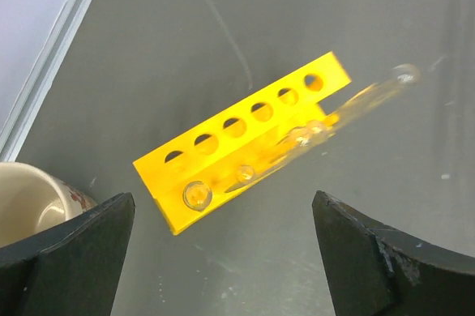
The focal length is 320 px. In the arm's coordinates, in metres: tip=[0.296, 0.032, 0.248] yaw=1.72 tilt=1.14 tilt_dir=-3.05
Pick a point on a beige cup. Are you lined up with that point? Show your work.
Beige cup: pixel (9, 202)
Where the gripper would land if it went straight down: (197, 227)
Error right in the image ~ -0.173 m
Error up in the image ~ 0.016 m
Image right, in the arm's axes = (cos(yaw), sin(yaw)) = (cos(1.72), sin(1.72)) = (-0.149, 0.989)
Image up, in the arm's axes = (-sin(yaw), cos(yaw)) = (-0.989, -0.149)
Move = error right * image right + error up * image up = -0.173 * (-0.149, 0.989) + 0.016 * (-0.989, -0.149) = (0.010, -0.173) m
New position = tip + move = (0.296, 0.032) + (0.010, -0.173) = (0.306, -0.141) m
Length of the move = sqrt(0.010**2 + (-0.173)**2) = 0.173 m
Lined up (within 0.02 m)? 0.173 >= 0.02, so no
